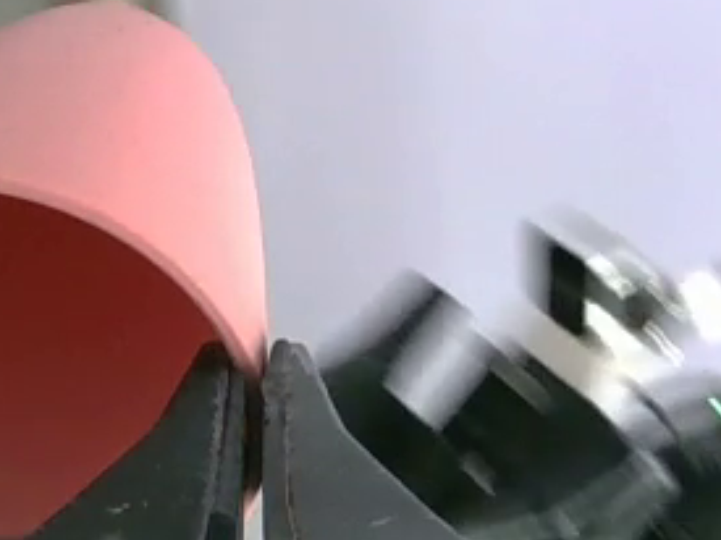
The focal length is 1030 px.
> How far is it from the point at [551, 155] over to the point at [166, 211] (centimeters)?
approx. 82.2 cm
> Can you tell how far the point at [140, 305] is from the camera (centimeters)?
approx. 19.5 cm
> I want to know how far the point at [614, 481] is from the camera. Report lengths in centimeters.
approx. 37.1 cm
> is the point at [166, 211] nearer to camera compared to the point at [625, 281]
yes
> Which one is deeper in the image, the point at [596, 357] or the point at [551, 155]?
the point at [551, 155]
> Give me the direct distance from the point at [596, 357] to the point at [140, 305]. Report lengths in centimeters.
approx. 26.2 cm
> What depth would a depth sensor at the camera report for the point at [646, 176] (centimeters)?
approx. 90.3 cm
